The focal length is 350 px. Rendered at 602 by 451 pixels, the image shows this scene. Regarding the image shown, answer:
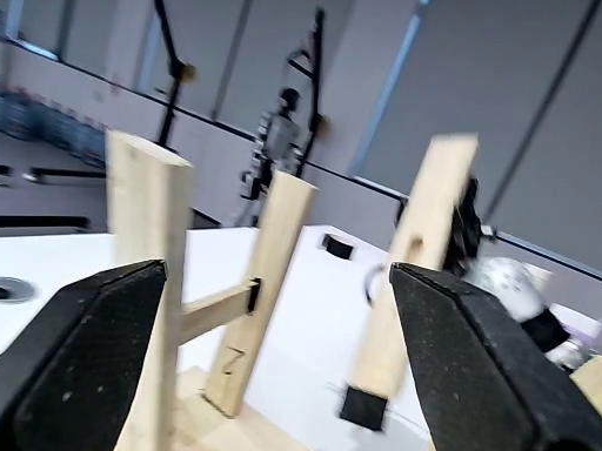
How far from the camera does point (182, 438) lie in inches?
10.55

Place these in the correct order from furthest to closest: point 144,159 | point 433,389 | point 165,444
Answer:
1. point 165,444
2. point 144,159
3. point 433,389

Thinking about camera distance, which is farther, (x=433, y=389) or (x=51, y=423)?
(x=433, y=389)

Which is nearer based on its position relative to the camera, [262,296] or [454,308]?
[454,308]

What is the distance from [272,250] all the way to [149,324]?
0.667ft

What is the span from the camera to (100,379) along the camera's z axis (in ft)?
0.210

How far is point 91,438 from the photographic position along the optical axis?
0.198 feet

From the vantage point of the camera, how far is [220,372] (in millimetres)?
315

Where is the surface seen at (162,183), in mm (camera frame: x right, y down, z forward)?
(-61, -18, 156)

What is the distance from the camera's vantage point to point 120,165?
0.165m

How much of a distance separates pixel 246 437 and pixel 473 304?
0.951ft

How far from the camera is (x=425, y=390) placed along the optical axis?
0.078 metres

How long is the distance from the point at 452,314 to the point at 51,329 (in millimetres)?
72

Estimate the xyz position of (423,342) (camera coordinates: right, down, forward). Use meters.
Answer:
(0.028, 0.027, 0.081)

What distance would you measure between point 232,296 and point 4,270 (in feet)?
1.116

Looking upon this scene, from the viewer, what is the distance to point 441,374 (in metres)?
0.071

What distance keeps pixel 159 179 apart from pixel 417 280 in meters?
0.120

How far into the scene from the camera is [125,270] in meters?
0.082

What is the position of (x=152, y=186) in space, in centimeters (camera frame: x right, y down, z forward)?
(-6.7, -1.8, 15.9)

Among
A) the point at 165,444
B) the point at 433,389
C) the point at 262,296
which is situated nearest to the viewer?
the point at 433,389

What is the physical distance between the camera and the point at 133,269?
0.084m

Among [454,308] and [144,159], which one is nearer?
[454,308]
